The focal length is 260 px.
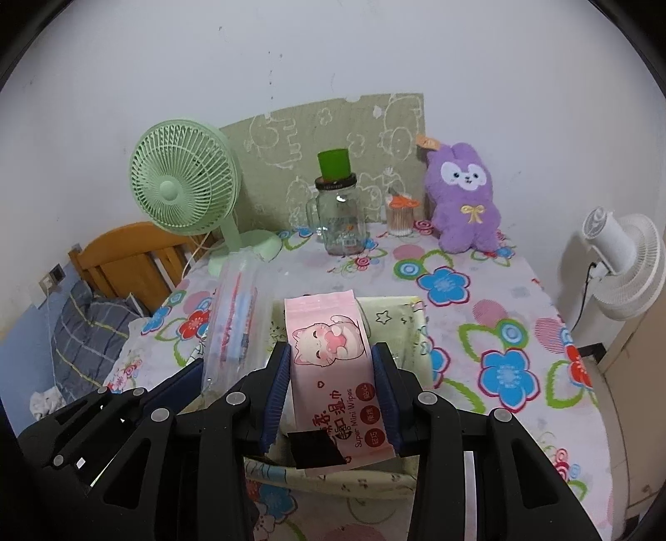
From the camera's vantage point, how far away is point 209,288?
0.466 m

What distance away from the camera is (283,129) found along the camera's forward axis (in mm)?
462

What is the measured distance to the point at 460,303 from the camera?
32.4cm

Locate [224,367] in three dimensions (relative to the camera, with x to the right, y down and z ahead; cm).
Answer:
(-5.9, 4.5, 12.8)

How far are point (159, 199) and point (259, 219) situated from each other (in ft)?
0.953

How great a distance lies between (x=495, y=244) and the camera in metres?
0.392

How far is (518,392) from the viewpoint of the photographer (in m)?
0.202

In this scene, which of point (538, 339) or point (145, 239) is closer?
point (538, 339)

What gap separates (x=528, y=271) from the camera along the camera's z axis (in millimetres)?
343

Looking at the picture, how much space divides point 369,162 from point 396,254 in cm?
21.0

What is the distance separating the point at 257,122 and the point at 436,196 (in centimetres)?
39.9

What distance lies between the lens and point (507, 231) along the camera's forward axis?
1.687ft

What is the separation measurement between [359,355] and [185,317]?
39.7cm

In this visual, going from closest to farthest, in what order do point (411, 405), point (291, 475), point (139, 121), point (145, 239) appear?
point (411, 405) < point (291, 475) < point (139, 121) < point (145, 239)

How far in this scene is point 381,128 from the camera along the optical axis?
43.7cm

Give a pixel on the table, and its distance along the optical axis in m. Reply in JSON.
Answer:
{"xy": [500, 333], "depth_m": 0.267}

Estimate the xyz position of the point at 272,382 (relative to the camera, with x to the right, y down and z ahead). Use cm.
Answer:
(-2.1, 3.6, 8.7)

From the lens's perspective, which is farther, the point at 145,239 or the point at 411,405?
the point at 145,239

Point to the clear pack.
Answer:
[233,321]
